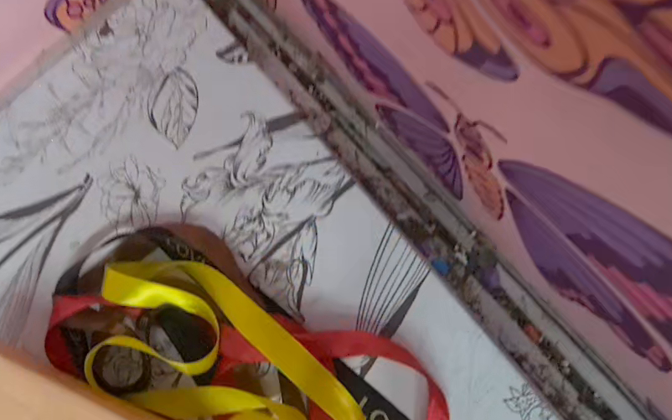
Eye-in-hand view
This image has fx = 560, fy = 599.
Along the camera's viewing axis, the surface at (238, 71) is 0.440 m out.
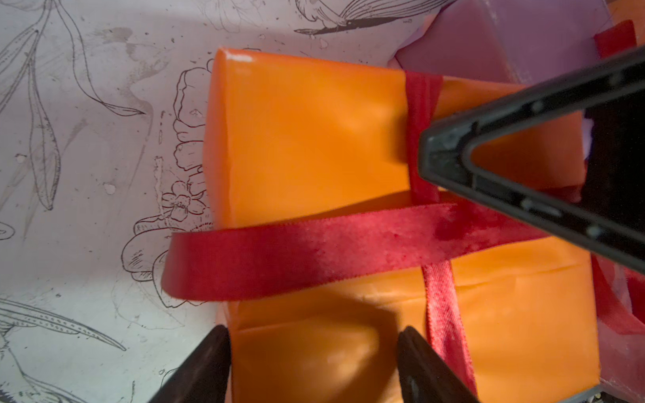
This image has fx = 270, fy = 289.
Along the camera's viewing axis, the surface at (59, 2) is 0.148 m out.
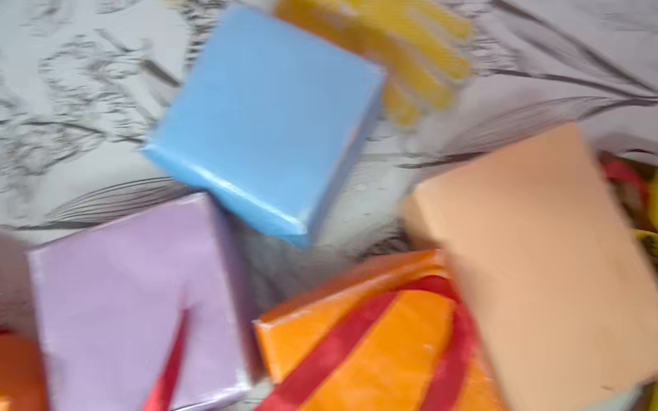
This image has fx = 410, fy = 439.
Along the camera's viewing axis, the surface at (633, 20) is 0.407 m out.
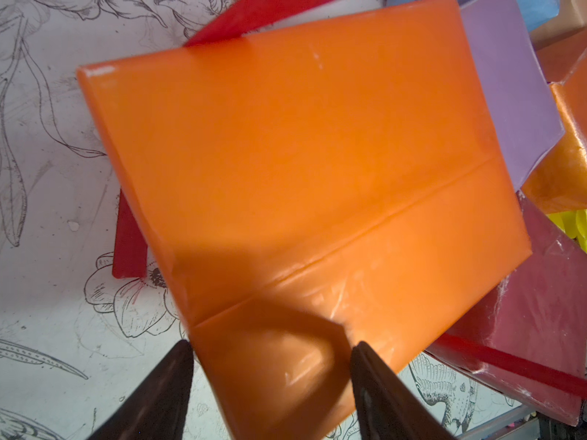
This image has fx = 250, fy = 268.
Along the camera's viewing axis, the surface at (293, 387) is 0.086 m out.
